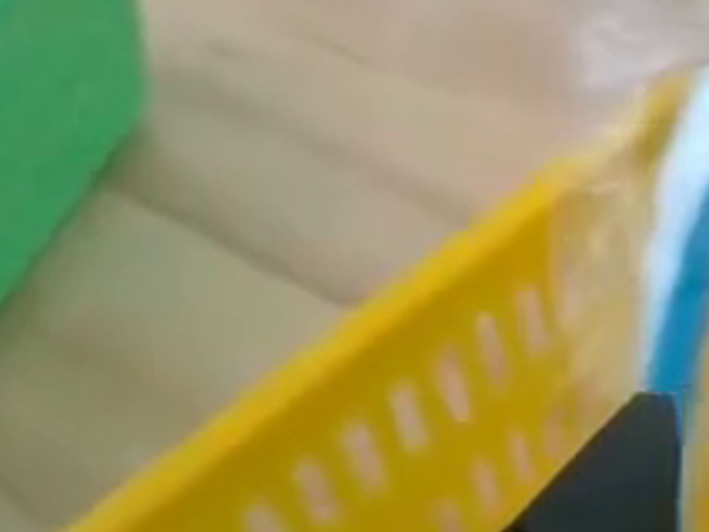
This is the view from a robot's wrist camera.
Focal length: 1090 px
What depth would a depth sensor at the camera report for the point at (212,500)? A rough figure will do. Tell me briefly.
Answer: I'd estimate 5 inches.
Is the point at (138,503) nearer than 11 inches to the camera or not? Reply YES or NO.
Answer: YES
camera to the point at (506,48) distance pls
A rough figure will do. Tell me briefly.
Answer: About 9 inches from the camera.
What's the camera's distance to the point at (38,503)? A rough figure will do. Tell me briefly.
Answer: Looks like 7 inches.
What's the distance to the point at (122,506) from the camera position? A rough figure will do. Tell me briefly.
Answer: That's 5 inches.
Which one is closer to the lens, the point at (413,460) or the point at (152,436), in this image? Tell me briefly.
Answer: the point at (413,460)
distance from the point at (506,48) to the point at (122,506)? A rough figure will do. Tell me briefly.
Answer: 6 inches
